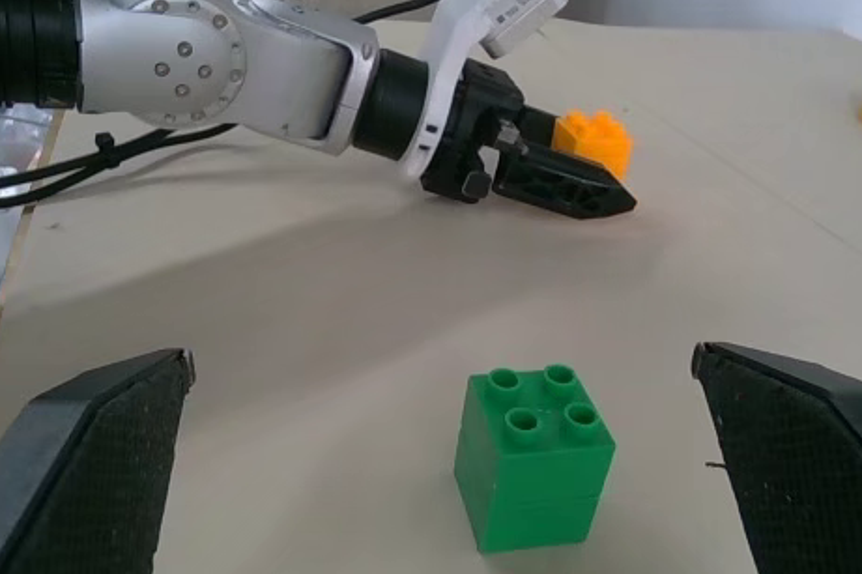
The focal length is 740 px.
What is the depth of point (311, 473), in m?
0.218
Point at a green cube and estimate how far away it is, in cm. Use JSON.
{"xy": [533, 440], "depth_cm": 18.4}
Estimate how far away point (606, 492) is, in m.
0.222
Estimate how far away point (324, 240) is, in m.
0.332
